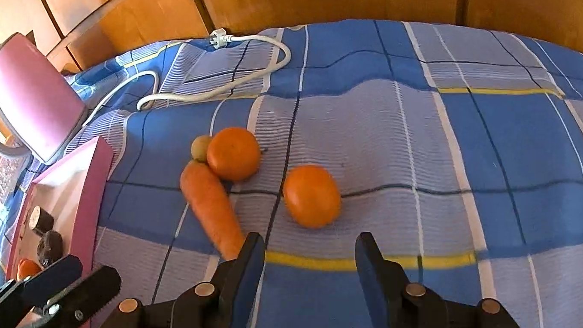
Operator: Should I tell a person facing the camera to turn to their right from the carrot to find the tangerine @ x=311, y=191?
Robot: no
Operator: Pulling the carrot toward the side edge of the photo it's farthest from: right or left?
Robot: right
